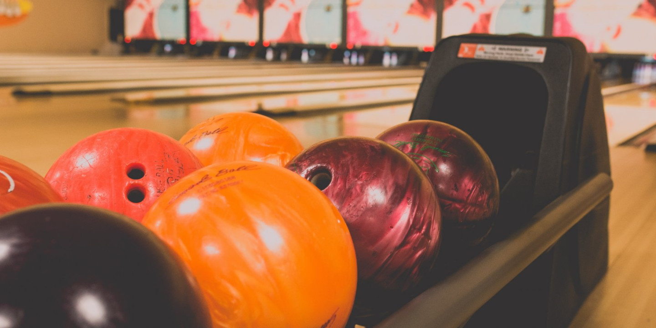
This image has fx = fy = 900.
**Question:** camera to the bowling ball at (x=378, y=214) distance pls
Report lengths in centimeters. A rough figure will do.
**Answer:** 121

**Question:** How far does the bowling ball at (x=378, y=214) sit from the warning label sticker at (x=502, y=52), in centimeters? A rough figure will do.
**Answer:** 71

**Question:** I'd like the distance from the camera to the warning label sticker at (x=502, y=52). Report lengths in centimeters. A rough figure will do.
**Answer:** 180

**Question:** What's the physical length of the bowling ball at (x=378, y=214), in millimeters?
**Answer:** 230

